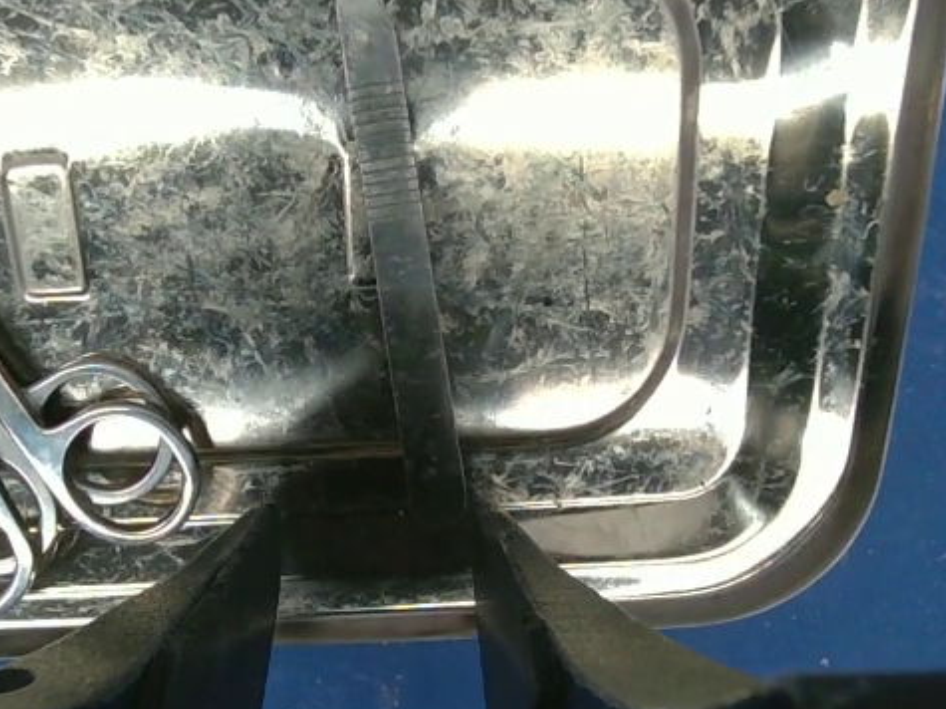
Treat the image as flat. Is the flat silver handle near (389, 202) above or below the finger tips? above
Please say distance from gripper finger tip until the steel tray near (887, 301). 10.3 centimetres
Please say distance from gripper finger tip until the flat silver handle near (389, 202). 5.8 centimetres
